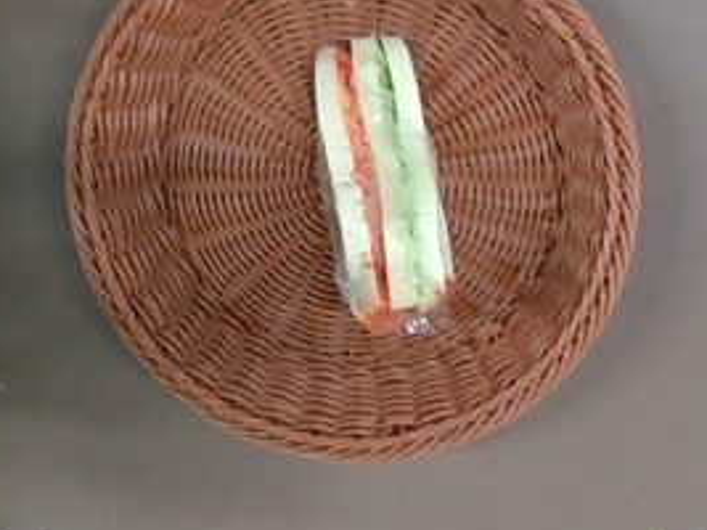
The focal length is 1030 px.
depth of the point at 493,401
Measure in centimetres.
53.5
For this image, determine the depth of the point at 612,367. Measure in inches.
22.8
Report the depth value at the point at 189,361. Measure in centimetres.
57.0
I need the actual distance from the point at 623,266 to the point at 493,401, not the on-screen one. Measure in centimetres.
9.8
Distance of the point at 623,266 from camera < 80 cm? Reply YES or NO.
YES.
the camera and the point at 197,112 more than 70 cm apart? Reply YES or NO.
NO.
